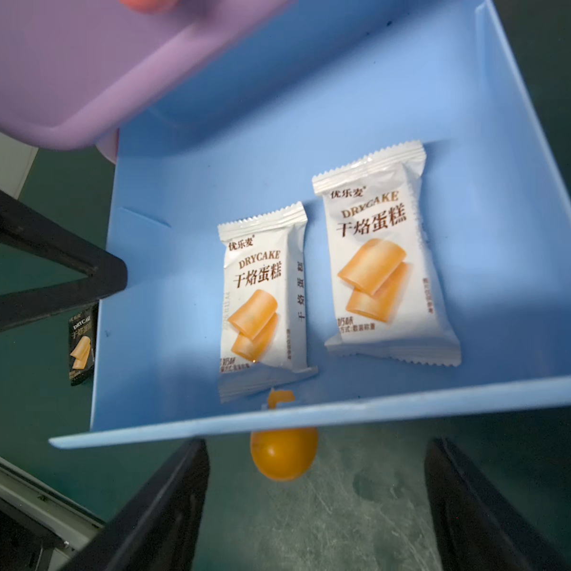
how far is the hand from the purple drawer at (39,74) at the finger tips 6.5 in
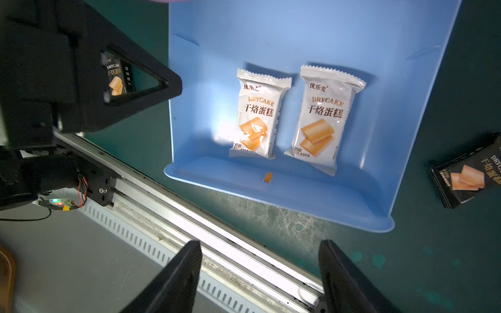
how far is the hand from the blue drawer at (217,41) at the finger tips 8.3 in
